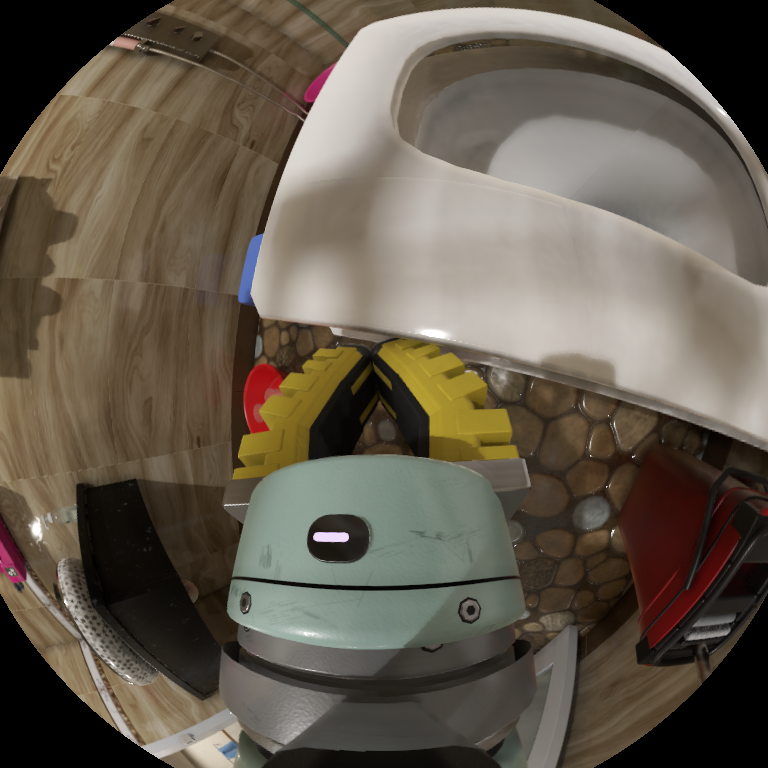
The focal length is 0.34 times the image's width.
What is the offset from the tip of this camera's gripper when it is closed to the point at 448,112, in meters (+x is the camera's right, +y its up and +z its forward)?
(0.072, 0.286, 0.048)

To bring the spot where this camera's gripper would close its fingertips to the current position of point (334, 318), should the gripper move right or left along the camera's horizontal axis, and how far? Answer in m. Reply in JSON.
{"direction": "left", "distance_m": 0.019}

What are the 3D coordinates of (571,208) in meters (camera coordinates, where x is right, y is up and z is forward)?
(0.076, 0.071, 0.071)

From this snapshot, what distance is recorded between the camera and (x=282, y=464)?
0.068 metres

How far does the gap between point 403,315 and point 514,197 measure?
7.1 centimetres

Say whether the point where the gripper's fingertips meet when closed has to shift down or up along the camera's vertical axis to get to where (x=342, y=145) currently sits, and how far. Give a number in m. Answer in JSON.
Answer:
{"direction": "up", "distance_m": 0.138}

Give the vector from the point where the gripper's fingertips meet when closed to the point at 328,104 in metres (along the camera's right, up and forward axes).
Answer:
(-0.036, 0.199, -0.010)

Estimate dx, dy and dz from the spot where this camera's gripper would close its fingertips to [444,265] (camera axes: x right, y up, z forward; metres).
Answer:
(0.028, 0.046, -0.022)

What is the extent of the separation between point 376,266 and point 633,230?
0.117 metres

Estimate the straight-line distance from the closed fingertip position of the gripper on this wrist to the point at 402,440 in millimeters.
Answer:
567

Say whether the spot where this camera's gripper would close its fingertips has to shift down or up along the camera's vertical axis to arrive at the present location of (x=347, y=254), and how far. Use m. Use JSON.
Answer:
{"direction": "up", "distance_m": 0.060}

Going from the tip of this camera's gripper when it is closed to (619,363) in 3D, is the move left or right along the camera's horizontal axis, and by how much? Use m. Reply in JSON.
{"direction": "right", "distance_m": 0.093}

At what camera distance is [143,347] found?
23.24 inches

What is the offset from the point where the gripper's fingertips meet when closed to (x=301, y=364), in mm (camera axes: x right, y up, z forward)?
(-269, 64, 724)

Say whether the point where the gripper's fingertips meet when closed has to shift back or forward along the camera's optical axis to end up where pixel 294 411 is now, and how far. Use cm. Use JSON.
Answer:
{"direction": "back", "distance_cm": 3.4}

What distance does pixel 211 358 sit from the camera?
829 millimetres

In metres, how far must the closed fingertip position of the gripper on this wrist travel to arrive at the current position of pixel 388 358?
0.018

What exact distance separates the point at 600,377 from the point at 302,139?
0.218 meters

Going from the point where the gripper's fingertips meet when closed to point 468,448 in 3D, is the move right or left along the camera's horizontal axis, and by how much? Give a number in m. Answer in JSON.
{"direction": "right", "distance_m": 0.025}

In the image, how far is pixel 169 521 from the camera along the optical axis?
2.378 feet
